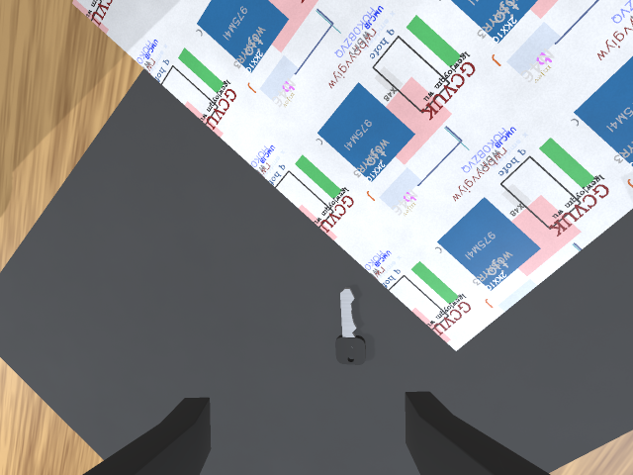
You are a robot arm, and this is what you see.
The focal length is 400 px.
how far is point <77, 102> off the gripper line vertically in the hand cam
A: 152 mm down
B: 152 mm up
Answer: B
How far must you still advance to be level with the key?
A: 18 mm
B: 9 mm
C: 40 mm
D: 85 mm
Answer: D
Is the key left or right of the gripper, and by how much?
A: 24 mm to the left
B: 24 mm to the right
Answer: B
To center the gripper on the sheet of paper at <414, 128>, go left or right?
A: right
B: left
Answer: A
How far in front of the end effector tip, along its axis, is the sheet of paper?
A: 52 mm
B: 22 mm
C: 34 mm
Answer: A
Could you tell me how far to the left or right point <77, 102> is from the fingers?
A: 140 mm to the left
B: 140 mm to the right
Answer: A
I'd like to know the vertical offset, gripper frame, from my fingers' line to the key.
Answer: 9 mm up
